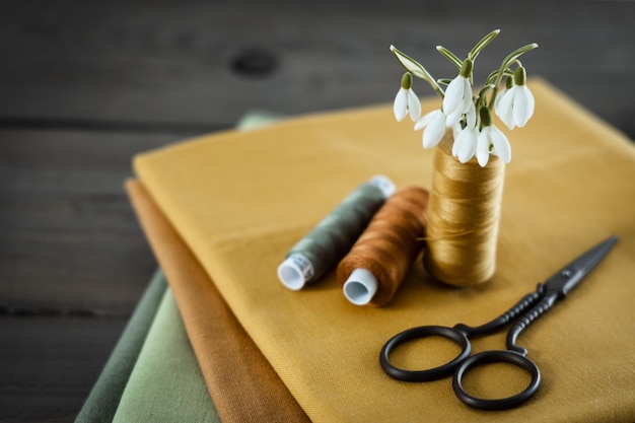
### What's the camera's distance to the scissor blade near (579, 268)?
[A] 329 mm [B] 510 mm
[B]

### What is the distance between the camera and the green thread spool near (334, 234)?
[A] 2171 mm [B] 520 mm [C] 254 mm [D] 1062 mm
[B]

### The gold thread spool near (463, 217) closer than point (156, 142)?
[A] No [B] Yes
[B]

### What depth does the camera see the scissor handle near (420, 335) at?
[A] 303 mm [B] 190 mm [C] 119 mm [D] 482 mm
[D]

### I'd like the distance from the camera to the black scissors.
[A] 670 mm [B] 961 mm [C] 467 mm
[C]

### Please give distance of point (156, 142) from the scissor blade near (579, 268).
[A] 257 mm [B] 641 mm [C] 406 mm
[A]

